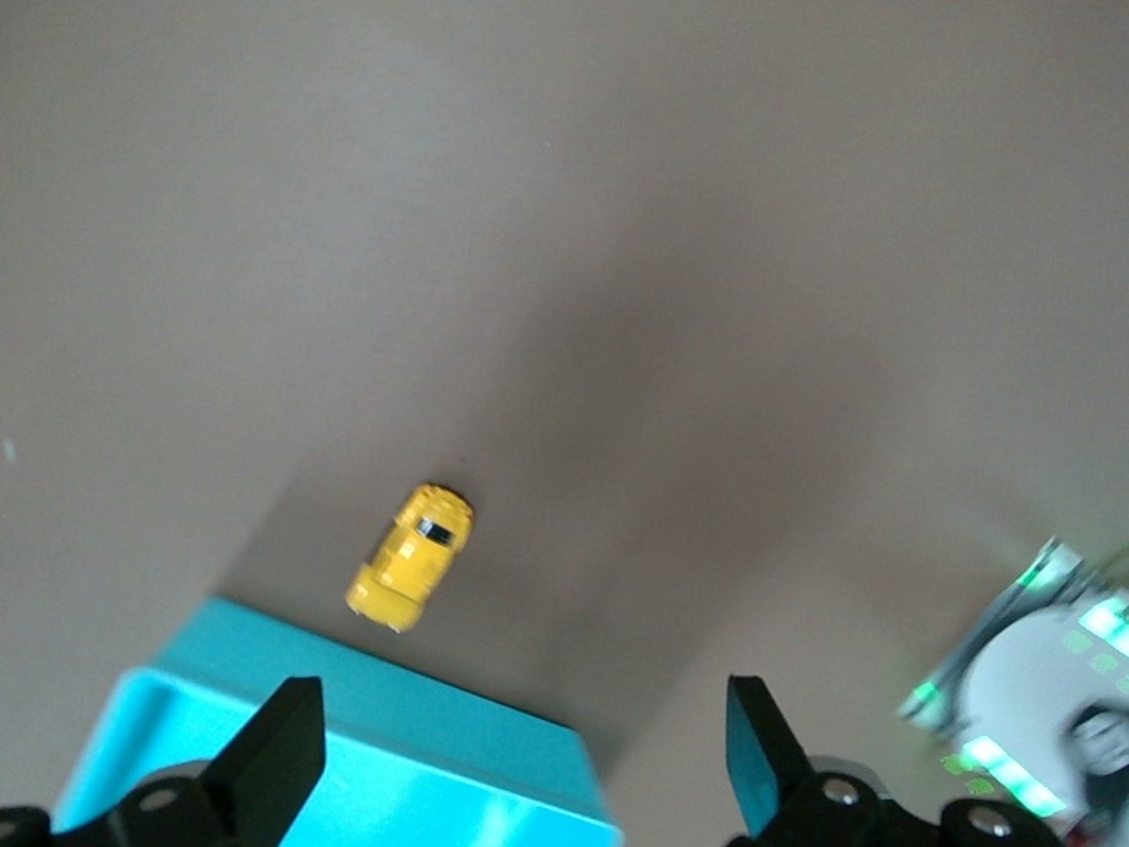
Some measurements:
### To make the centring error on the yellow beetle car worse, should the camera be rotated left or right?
Right

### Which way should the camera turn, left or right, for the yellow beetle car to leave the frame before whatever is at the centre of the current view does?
Right

